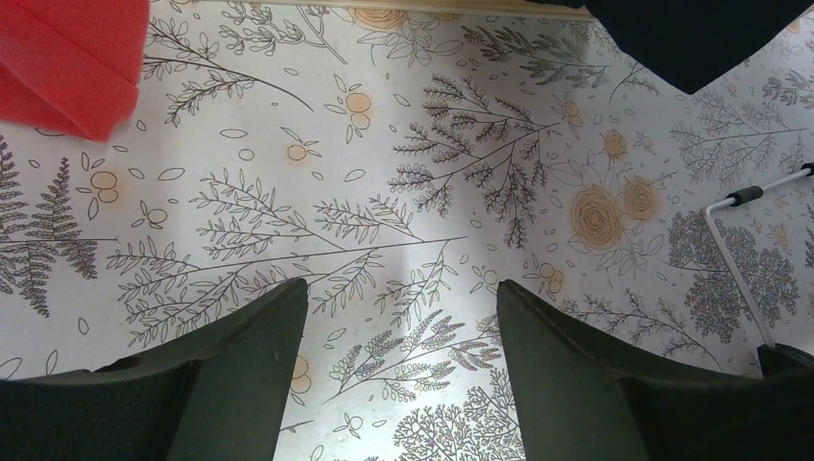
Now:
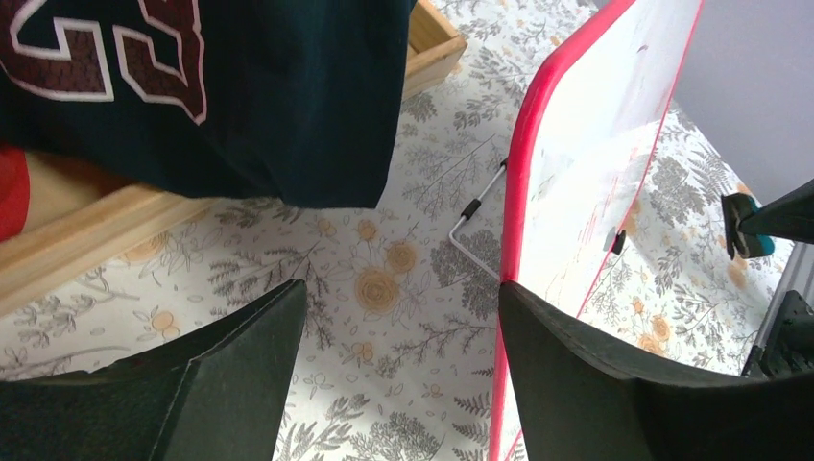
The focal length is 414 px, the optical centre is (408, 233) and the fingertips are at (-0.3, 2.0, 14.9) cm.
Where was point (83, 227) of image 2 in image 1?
out of view
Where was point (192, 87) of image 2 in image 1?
out of view
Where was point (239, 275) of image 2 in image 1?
[458, 105]
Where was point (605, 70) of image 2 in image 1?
out of view
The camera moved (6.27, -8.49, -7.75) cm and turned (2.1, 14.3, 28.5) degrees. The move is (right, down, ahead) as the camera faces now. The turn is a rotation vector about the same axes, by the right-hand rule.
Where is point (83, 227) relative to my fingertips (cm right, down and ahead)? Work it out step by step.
Match in image 1: out of view, so can't triangulate
Estimated depth ≈ 23.1 cm
Right of the camera ≈ -18.4 cm
Down from the camera ≈ -0.4 cm
Offset = (right, down, depth) − fingertips = (-18.4, -0.4, 23.1) − (-0.3, 2.0, 14.9) = (-18.1, -2.4, 8.2) cm
Between the fingers? no
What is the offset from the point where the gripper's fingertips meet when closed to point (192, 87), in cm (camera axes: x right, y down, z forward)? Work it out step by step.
Match in image 1: out of view, so can't triangulate
Estimated depth ≈ 21.6 cm
Right of the camera ≈ -11.4 cm
Down from the camera ≈ -7.7 cm
Offset = (right, down, depth) − fingertips = (-11.4, -7.7, 21.6) − (-0.3, 2.0, 14.9) = (-11.1, -9.7, 6.7) cm
Between the fingers? no
